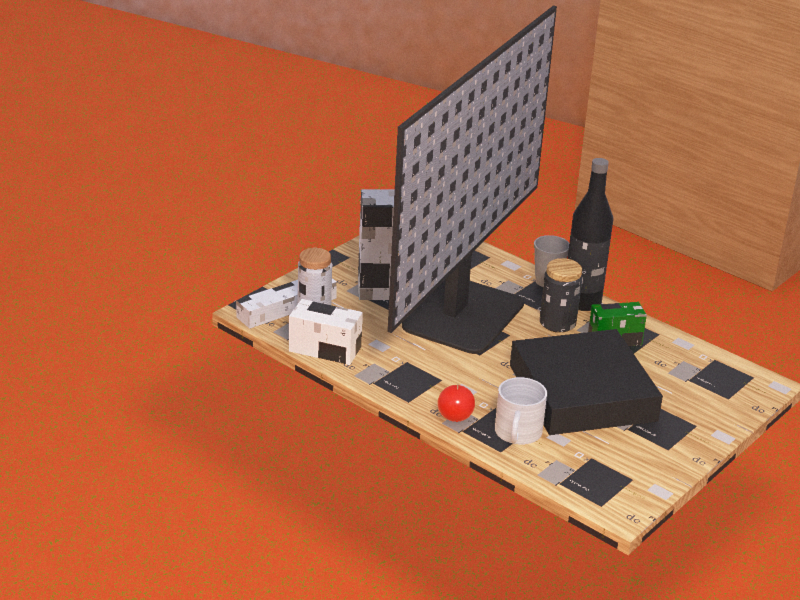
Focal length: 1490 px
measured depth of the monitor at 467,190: 2.64 metres
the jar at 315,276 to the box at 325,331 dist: 0.12 metres
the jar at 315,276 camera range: 2.70 metres
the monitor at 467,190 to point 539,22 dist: 0.35 metres
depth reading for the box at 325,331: 2.64 metres
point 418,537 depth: 3.63 metres
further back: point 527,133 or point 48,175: point 48,175
